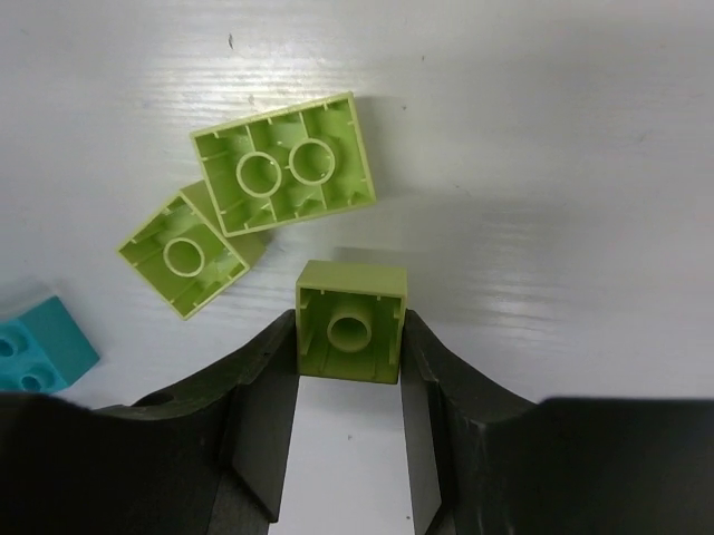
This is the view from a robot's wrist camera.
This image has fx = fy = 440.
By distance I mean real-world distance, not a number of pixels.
Distance from point (107,205) to point (169,468)?
129 millimeters.
What's the as-the-crow-flies distance from point (3,340) to point (553,358)?
201 millimeters.
how far is it point (15,142) to point (76,208)
28 millimeters.
What's the distance to point (107,205) from the camera position?
154 millimeters.
By what amount is point (76,208) deeper than point (601,95)?
23 millimeters.
Depth of point (15,142) from the viewer?
148 millimeters.
Camera-wise, point (169,468) or point (553,358), which is closer?
Point (169,468).
I want to know how far point (3,340) is from the camera.
155 millimeters.
